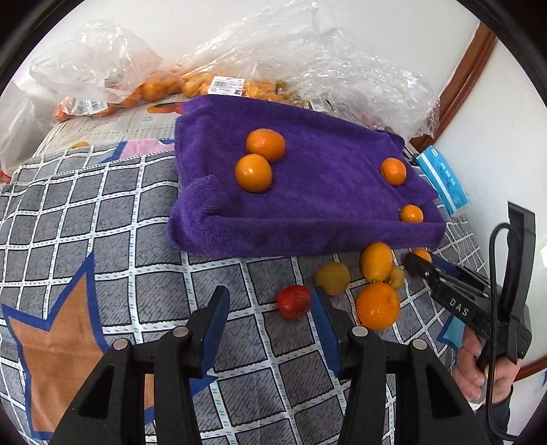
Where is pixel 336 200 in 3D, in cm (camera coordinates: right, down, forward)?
(7.3, -4.0, 21.8)

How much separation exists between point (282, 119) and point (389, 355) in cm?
29.0

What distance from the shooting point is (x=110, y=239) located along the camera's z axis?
0.423ft

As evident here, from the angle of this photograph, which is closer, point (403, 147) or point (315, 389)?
point (315, 389)

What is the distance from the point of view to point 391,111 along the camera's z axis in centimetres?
29.6

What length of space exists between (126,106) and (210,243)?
0.925ft

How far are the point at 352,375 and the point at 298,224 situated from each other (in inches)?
4.01

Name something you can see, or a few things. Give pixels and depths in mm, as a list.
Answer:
- red fruit (294,302): 133 mm

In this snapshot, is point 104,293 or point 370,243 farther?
point 370,243

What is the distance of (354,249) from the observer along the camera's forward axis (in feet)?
0.592

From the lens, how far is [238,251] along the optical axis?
14.3 centimetres

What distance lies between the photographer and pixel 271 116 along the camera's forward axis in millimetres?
253

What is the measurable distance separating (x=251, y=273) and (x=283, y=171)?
11.9cm

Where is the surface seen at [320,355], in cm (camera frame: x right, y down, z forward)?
(3.7, 8.4, 13.2)

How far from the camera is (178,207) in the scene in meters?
0.126

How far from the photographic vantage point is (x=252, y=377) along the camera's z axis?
0.368 feet

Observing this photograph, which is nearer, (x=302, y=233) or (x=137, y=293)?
(x=137, y=293)

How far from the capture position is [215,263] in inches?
5.82
